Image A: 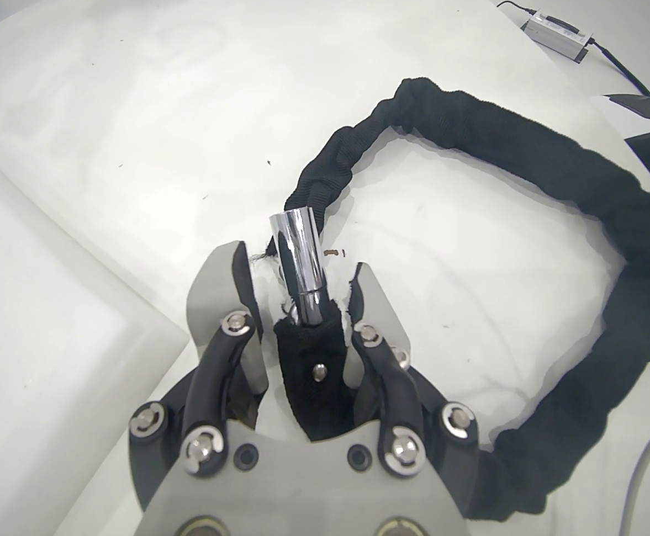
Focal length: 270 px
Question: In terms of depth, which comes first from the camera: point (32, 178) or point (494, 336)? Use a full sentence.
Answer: Weighing point (32, 178) against point (494, 336) for camera distance, the nearer is point (494, 336).

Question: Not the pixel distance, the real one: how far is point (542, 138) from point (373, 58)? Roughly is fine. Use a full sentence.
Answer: The straight-line distance between point (542, 138) and point (373, 58) is 14cm.

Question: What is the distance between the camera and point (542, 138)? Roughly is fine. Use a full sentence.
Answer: The camera sees point (542, 138) at a depth of 14cm.

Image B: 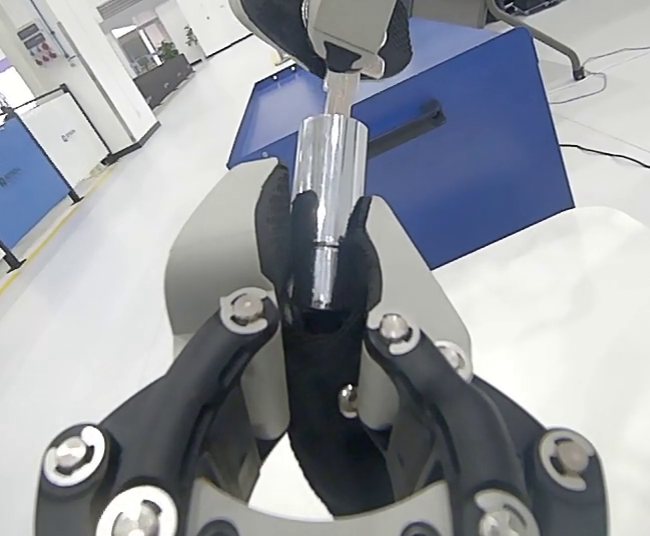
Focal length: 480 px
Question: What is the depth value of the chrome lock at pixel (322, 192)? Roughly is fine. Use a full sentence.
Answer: Measured from the camera, the chrome lock at pixel (322, 192) is 12cm away.

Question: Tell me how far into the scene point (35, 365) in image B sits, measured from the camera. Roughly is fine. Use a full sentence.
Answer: Point (35, 365) in image B appears at a camera distance of 230cm.

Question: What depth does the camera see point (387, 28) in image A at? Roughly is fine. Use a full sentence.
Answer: From the lens, point (387, 28) in image A is about 21cm away.

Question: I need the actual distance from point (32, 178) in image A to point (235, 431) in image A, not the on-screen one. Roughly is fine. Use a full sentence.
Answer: The direct distance between point (32, 178) in image A and point (235, 431) in image A works out to 27cm.

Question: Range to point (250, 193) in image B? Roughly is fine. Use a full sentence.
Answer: From where the picture was taken, point (250, 193) in image B is about 11cm away.

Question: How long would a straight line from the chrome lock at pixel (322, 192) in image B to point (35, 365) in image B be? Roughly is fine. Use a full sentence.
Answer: The segment joining the chrome lock at pixel (322, 192) in image B and point (35, 365) in image B has a length of 262cm.

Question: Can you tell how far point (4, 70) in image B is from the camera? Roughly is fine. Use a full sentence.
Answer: From the lens, point (4, 70) in image B is about 536cm away.

